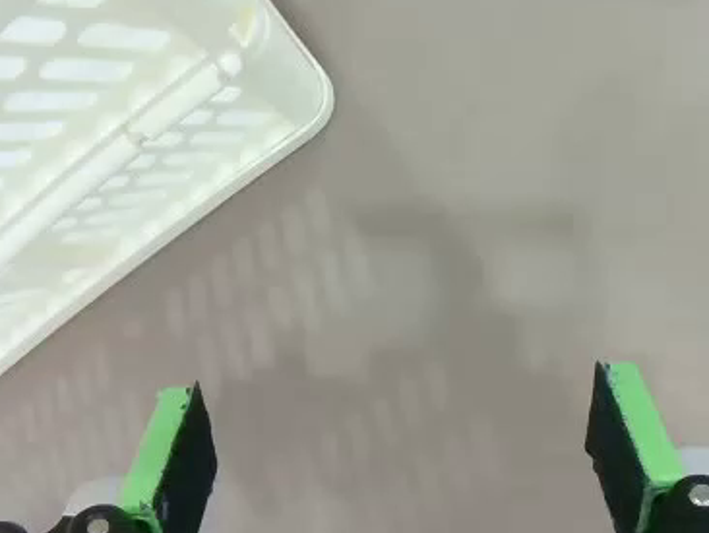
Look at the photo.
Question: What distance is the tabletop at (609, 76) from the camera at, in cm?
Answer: The depth is 23.6 cm.

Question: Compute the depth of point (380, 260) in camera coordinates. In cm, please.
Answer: 24.9 cm or so.

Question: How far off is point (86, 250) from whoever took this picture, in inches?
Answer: 8.5 in from the camera.

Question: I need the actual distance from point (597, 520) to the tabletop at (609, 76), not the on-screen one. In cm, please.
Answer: Roughly 16.2 cm in a straight line.

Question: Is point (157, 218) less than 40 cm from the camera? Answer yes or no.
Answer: Yes

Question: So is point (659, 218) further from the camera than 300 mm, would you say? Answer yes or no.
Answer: No

